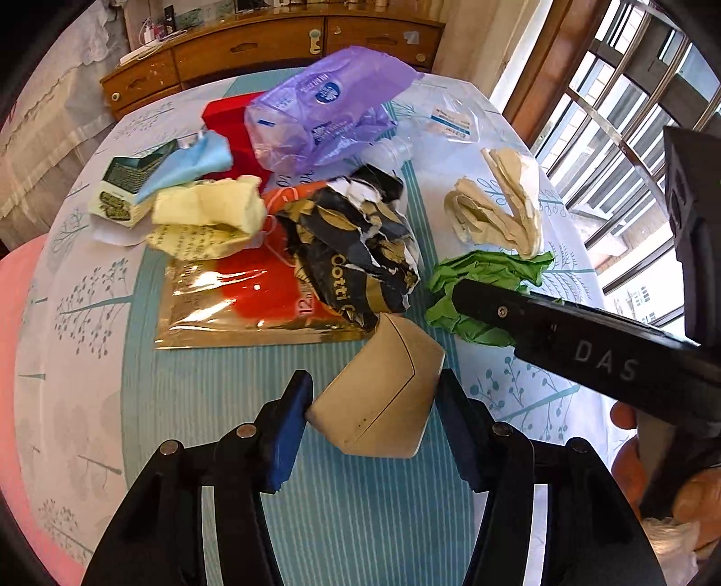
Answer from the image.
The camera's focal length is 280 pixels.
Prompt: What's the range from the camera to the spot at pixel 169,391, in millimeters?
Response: About 142 millimeters.

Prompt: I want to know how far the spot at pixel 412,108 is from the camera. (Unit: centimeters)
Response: About 28.0 centimeters from the camera.

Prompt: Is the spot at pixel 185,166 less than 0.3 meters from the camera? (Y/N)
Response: Y

